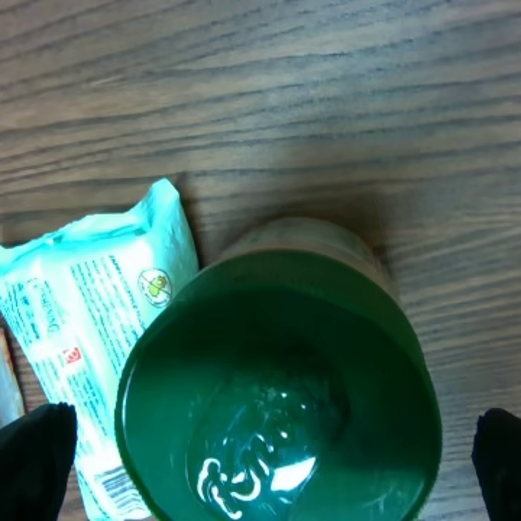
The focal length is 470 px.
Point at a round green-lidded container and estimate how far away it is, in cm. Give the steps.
Location: (278, 424)
Endpoints: (125, 369), (426, 369)
Span in pixels = 426 - 125 = 301 px
True span ≈ 5.8 cm
Distance from the camera = focal length × true span / span in pixels = 470 × 5.8 / 301 = 9.1 cm
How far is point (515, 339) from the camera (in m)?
0.17
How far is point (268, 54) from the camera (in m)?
0.16
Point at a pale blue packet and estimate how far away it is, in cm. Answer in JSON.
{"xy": [86, 282], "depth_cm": 15.5}
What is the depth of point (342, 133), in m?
0.16
